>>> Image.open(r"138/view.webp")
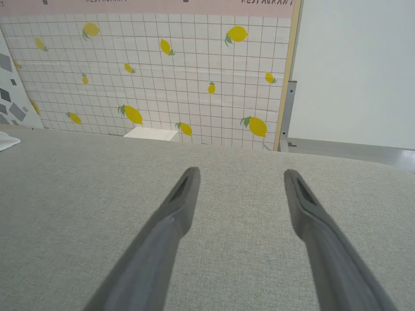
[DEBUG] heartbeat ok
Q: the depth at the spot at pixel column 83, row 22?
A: 884 mm
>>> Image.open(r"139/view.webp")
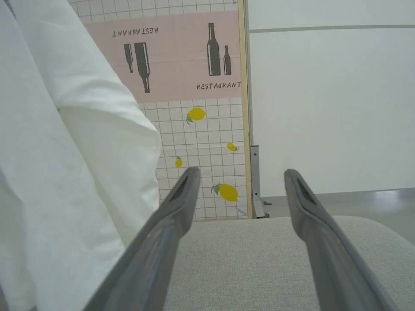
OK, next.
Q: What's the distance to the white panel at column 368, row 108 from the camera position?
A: 906 mm
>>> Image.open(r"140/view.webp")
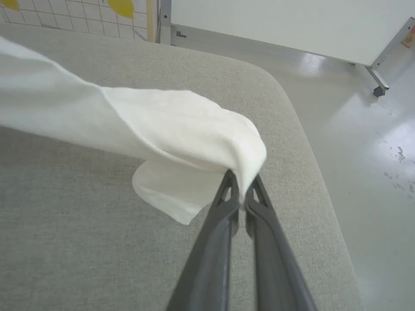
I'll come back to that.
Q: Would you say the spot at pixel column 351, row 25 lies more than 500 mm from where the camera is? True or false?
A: True
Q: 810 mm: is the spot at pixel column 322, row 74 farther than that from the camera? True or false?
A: True
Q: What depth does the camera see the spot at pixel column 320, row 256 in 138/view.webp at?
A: 66 mm
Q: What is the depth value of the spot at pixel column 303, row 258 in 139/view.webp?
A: 326 mm
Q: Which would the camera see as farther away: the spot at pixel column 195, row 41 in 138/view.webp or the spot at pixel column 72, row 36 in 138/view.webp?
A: The spot at pixel column 72, row 36 in 138/view.webp
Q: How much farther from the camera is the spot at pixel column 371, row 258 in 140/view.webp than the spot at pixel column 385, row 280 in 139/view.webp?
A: 293 mm
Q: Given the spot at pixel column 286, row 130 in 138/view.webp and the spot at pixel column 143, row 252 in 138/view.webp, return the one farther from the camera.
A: The spot at pixel column 286, row 130 in 138/view.webp
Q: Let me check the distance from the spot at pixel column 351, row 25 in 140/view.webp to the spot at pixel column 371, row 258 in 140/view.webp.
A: 986 mm
